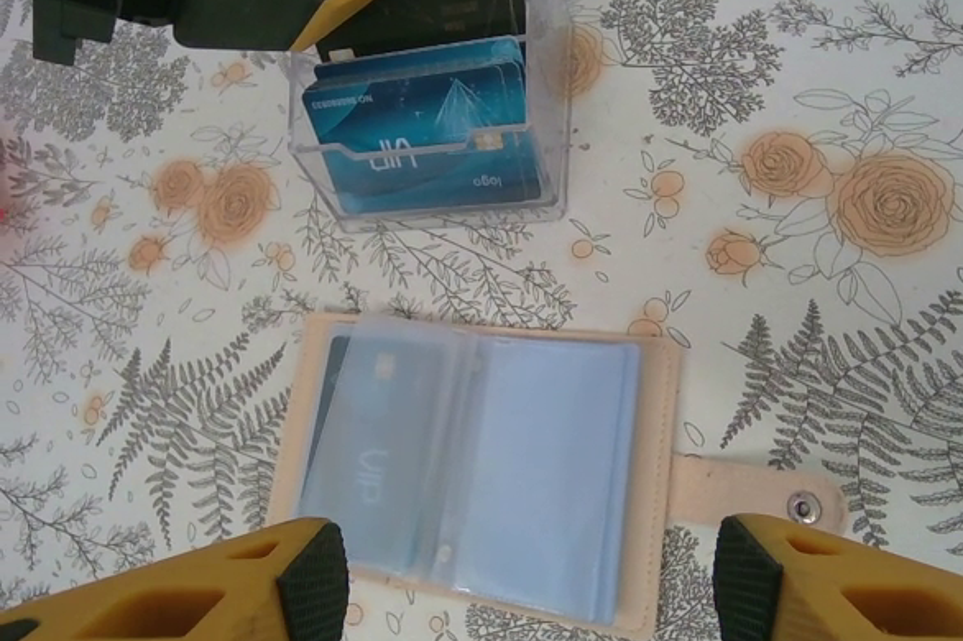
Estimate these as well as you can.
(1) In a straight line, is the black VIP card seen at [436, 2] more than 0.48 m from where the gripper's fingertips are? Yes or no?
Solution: No
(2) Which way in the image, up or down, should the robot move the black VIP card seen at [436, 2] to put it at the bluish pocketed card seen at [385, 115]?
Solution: Down
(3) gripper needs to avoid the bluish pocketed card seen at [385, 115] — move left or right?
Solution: Right
